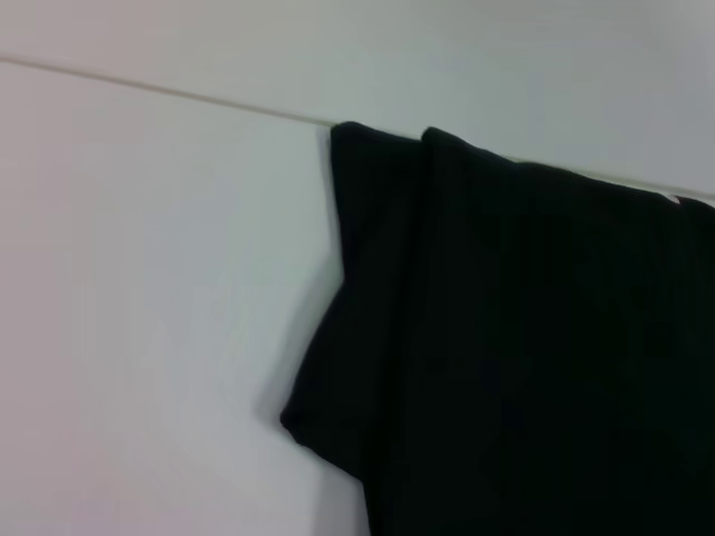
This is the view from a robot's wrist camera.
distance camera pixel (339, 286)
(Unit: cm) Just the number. 26.5
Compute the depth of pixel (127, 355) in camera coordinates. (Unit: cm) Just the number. 21.5
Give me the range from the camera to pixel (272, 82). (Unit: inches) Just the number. 12.7
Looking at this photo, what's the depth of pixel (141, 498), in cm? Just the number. 19.2
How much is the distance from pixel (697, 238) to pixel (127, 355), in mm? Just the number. 304
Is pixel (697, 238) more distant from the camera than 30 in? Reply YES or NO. NO
